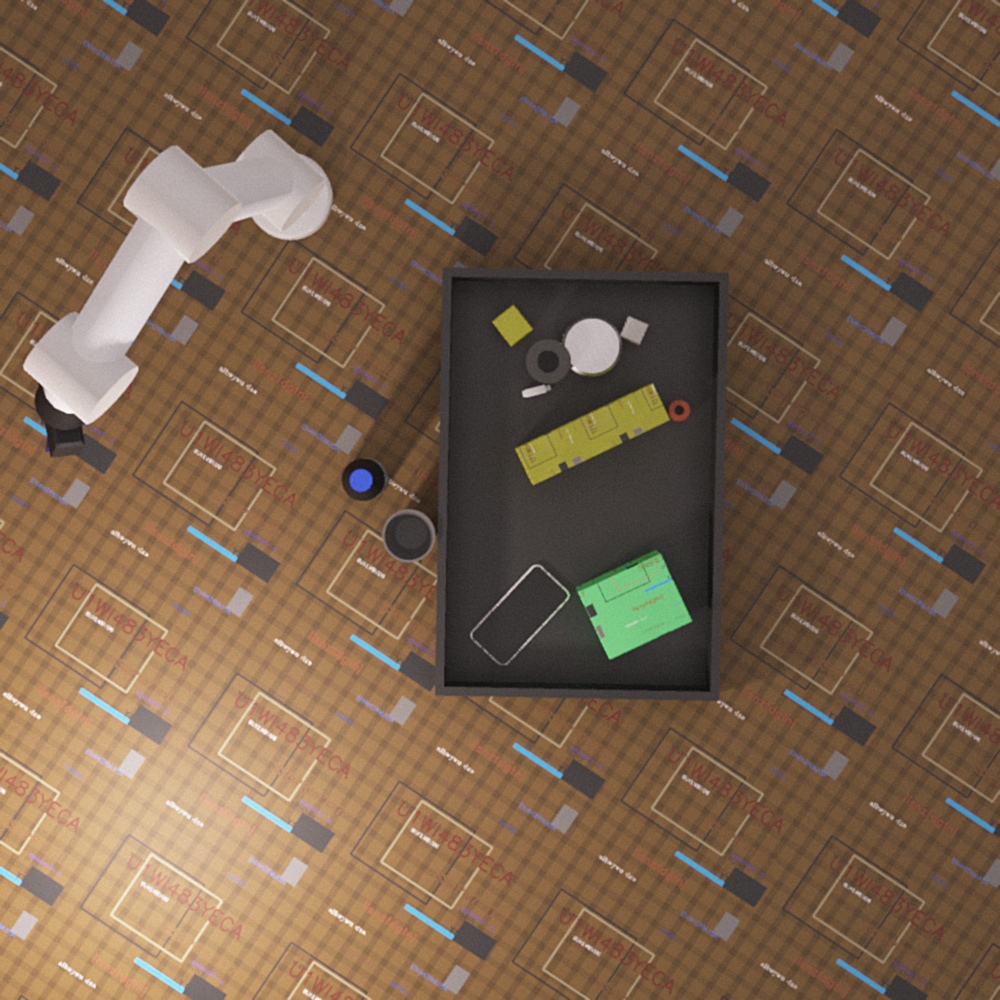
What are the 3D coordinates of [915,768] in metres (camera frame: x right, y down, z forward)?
(0.600, 0.388, 2.943)

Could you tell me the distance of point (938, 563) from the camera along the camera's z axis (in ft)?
9.628

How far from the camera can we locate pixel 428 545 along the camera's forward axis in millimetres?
2874

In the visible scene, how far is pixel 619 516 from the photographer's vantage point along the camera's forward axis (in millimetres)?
2929

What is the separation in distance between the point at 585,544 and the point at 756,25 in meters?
0.781

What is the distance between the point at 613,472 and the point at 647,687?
0.311 m

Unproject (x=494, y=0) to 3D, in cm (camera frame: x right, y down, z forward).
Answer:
(-0.8, -71.3, 291.0)

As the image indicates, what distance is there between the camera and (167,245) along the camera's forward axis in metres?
2.337

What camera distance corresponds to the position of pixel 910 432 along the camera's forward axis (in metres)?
2.929

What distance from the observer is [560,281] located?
9.505 ft

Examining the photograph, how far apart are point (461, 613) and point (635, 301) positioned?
0.513 m

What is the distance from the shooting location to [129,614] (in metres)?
2.935

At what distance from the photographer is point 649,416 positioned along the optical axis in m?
2.759

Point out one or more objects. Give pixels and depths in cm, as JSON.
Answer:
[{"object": "box", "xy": [592, 434], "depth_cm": 276.0}, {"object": "cup", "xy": [408, 535], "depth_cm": 292.8}]

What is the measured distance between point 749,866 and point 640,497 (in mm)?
557
